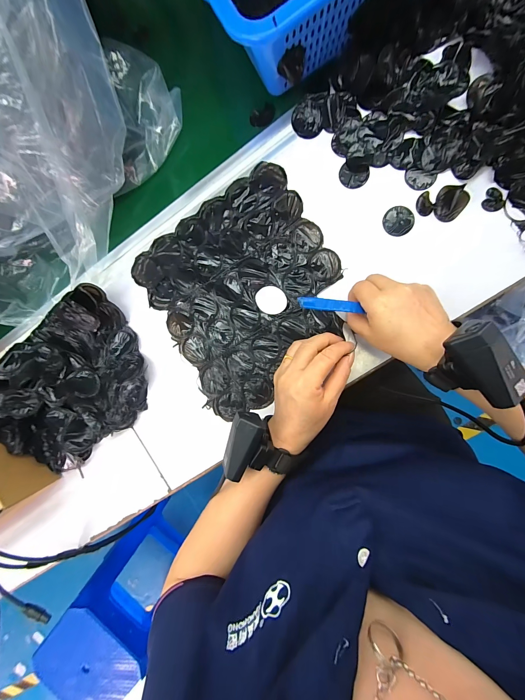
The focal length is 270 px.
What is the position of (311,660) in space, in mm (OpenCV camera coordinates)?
(26, 165, 146)

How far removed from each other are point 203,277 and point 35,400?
294 millimetres

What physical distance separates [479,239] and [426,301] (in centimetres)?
14.1

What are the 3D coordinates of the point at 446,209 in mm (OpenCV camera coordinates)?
(219, -167, 326)

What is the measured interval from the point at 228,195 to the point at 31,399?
39.1 cm

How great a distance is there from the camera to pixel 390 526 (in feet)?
0.66

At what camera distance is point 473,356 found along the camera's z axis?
215mm

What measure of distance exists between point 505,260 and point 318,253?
0.22 m

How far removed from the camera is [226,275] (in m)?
0.37

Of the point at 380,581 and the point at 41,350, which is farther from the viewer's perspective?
the point at 41,350

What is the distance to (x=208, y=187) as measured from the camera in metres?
0.37

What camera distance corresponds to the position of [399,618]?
16.6 cm

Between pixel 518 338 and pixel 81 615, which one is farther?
pixel 81 615

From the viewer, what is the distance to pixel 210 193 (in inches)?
14.56

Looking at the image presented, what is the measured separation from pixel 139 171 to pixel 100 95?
0.10m

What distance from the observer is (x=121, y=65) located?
1.128 feet

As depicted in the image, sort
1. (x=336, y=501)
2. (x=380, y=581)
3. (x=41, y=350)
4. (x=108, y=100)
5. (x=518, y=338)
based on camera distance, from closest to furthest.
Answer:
(x=380, y=581) < (x=336, y=501) < (x=108, y=100) < (x=41, y=350) < (x=518, y=338)

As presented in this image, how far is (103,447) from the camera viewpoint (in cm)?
47.4

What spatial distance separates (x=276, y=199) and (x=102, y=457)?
1.635 feet

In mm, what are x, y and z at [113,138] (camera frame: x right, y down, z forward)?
(-171, -242, 312)

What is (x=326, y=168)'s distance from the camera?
1.143 feet

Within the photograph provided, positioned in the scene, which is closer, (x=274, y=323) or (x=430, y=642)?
(x=430, y=642)

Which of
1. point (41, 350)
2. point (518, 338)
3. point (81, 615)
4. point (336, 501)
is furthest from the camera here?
point (81, 615)
